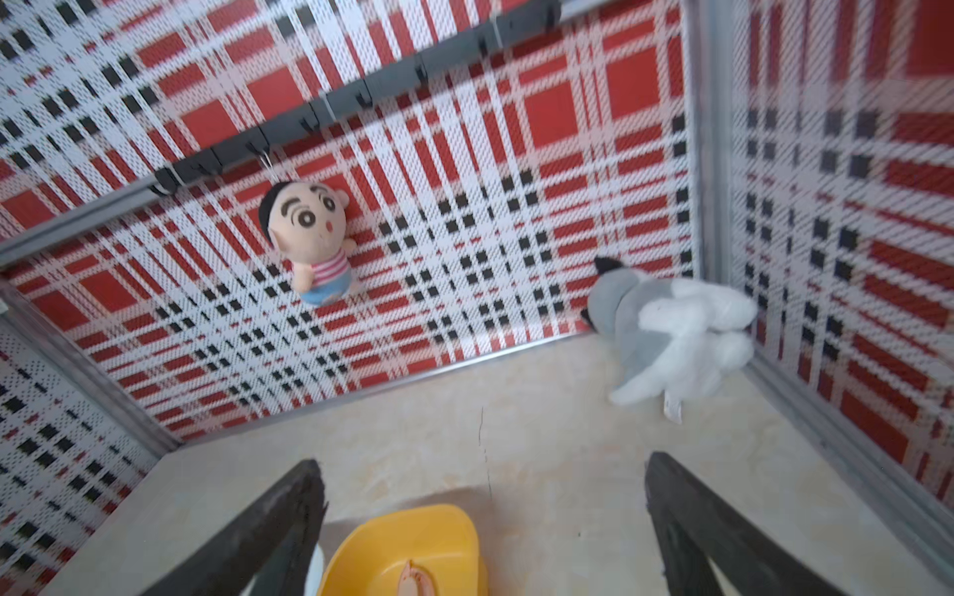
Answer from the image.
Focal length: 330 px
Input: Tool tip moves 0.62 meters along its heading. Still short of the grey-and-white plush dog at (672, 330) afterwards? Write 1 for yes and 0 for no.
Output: 0
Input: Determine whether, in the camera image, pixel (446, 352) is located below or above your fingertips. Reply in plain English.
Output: Pixel (446, 352) appears above the fingertips in the camera image.
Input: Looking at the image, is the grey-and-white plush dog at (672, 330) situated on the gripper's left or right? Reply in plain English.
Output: To grasp the grey-and-white plush dog at (672, 330), the jaws have to slide right.
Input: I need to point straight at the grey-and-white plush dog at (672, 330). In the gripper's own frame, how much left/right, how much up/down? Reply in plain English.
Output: In gripper coordinates, pointing the fingers straight at the grey-and-white plush dog at (672, 330) calls for a shift of 0.227 meters right and 0.123 meters down.
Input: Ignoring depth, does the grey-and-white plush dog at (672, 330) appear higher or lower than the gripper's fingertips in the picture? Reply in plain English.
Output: In the picture, the grey-and-white plush dog at (672, 330) appears higher than the gripper's fingertips.
